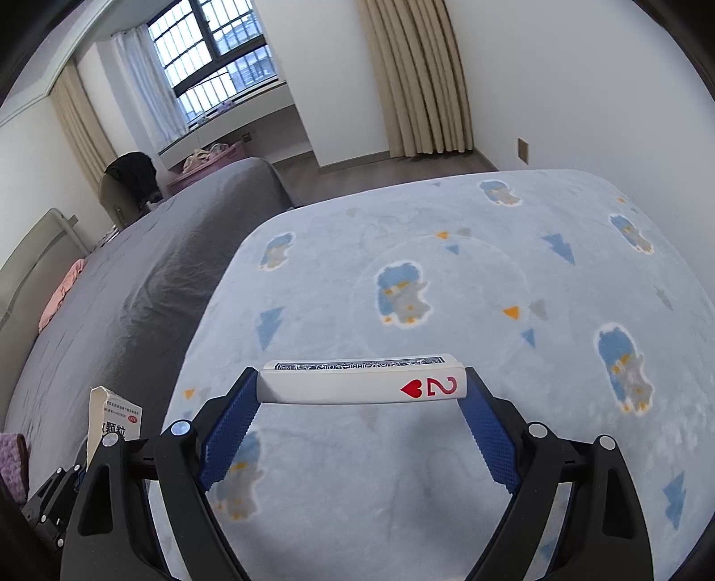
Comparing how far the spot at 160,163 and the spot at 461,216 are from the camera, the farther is the spot at 160,163.
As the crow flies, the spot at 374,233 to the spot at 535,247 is 20.2 centimeters.
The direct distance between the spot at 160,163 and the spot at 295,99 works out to 146.9 centimeters.
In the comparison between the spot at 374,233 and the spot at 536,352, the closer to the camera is the spot at 536,352.
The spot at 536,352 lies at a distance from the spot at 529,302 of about 5.3 centimeters.
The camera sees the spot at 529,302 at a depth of 21.9 centimeters.
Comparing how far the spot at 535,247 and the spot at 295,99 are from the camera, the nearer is the spot at 535,247.
